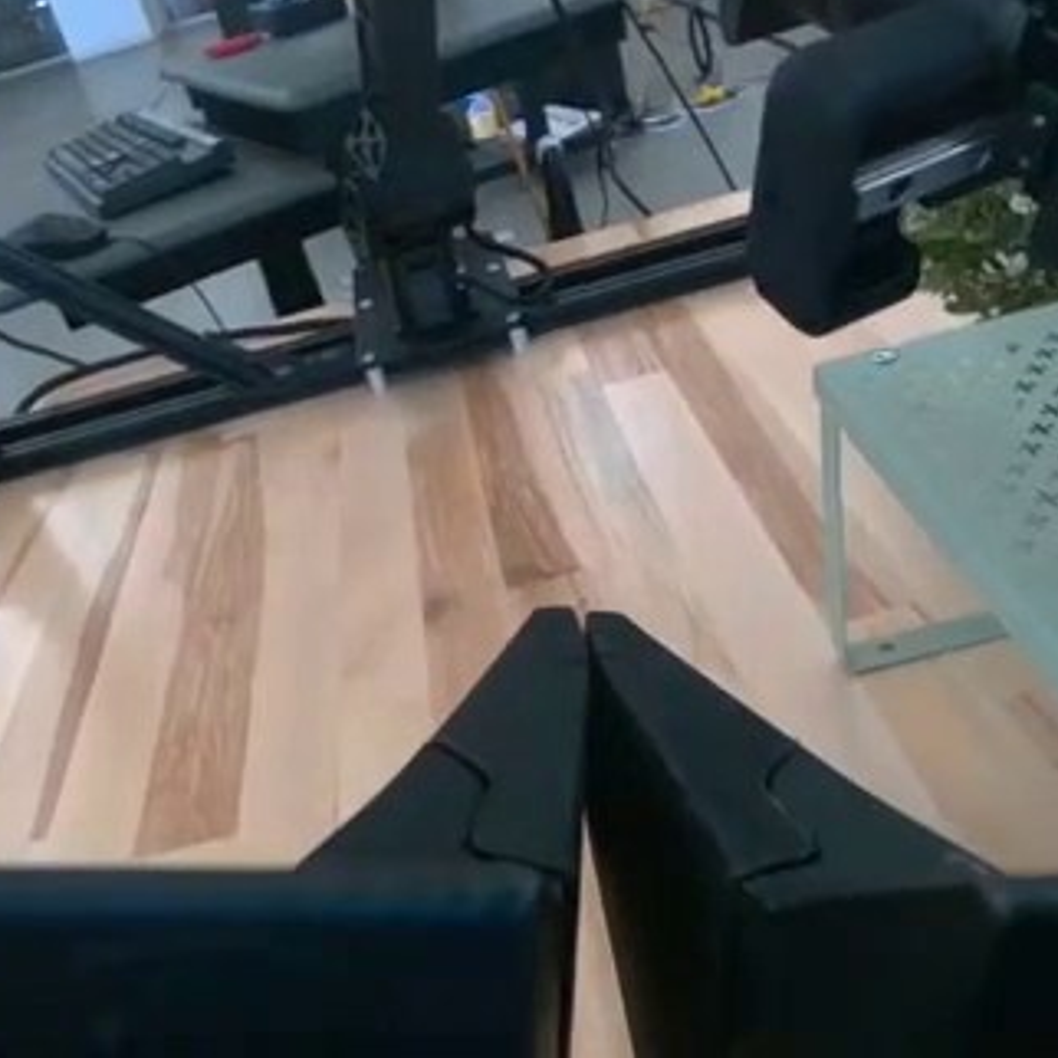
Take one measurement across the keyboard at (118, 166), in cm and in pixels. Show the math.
Actual size ≈ 15.7 cm
Endpoints: (63, 188), (204, 132)
Size in pixels = √((204 - 63)² + (188 - 132)²) = 152 px
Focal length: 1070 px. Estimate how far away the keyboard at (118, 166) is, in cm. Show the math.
Distance from the camera = focal length · actual size / size in pixels = 1070 · 15.7 / 152 = 110.5 cm
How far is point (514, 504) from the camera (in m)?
0.588
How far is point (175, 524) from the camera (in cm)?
65.7
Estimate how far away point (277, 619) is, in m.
0.551
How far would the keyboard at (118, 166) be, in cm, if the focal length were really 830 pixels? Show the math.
Distance from the camera = focal length · actual size / size in pixels = 830 · 15.7 / 152 = 85.7 cm
